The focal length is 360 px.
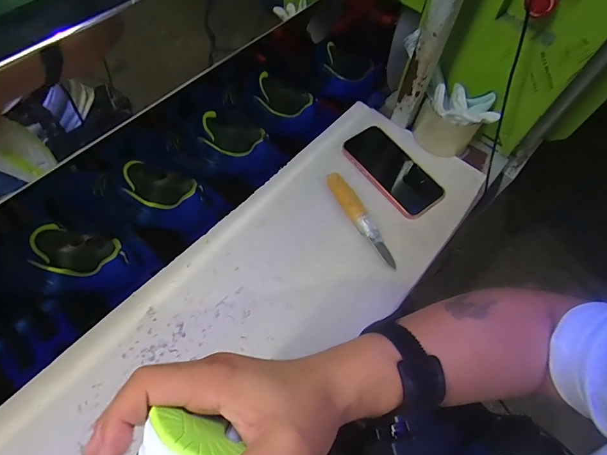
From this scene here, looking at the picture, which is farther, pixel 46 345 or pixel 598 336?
pixel 46 345

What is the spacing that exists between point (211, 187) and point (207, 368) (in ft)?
1.418

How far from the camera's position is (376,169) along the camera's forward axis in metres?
0.900

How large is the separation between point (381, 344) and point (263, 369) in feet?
0.302

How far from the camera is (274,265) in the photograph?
498mm

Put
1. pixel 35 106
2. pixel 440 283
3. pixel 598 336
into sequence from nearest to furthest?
pixel 598 336 < pixel 35 106 < pixel 440 283

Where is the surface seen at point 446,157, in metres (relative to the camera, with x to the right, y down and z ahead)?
(0.240, -0.117, 0.595)

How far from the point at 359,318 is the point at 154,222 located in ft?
1.111

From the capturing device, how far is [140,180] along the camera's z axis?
0.523m

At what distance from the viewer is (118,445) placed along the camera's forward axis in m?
0.193

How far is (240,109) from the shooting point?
639 mm

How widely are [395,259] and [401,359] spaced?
0.250 m

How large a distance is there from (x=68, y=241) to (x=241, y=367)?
1.233 feet

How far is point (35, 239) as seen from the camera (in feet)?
1.518

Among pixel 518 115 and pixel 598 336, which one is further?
pixel 518 115

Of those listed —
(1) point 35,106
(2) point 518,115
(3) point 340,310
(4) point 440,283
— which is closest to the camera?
(3) point 340,310

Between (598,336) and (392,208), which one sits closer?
(598,336)

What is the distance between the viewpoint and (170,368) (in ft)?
0.691

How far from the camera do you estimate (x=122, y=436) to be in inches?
7.66

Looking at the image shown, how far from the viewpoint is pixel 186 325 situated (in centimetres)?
44.9

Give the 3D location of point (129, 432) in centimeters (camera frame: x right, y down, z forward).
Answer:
(-9.3, 11.0, 19.7)

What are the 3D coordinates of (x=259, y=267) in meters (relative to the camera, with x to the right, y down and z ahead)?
(-0.060, 0.055, 0.493)

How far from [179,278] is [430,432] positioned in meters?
0.338
